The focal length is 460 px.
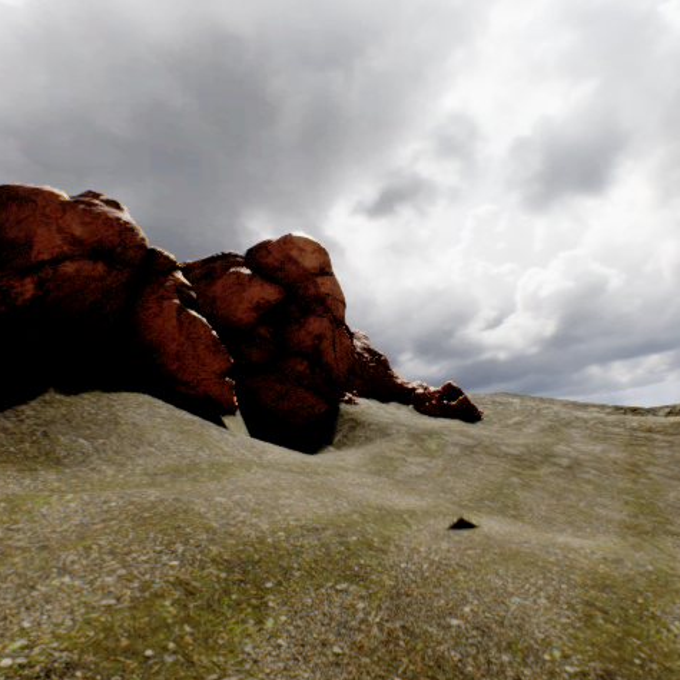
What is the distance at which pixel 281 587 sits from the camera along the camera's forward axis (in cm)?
460

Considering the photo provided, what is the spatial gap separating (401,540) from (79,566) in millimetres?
3533

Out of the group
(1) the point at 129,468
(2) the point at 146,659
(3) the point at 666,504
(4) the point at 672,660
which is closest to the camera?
(2) the point at 146,659

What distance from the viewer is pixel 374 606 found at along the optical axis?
4.48 m

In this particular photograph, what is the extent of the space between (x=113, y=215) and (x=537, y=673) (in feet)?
42.2

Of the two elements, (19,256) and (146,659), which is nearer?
(146,659)

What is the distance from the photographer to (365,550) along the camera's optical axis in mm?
5457

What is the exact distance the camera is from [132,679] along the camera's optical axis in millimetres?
3373

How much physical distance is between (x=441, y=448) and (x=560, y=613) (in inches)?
393

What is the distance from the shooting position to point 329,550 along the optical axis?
17.4 ft

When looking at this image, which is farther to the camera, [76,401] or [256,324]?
[256,324]

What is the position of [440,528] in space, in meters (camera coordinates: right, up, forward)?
(1.52, -2.83, 6.70)

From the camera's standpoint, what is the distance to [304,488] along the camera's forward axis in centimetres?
753

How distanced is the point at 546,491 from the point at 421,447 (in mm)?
4007

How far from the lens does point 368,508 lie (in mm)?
7138

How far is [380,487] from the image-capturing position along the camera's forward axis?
970 centimetres

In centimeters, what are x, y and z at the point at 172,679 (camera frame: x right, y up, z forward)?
(-119, -245, 342)

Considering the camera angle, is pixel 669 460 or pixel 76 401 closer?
pixel 76 401

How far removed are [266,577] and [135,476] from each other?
3.52 metres

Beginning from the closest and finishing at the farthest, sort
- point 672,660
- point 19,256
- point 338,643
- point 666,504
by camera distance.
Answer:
point 338,643 < point 672,660 < point 19,256 < point 666,504

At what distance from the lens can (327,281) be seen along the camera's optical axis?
21.7m

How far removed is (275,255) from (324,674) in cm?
1972

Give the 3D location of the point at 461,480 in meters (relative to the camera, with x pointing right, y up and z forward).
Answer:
(3.29, -3.77, 11.95)
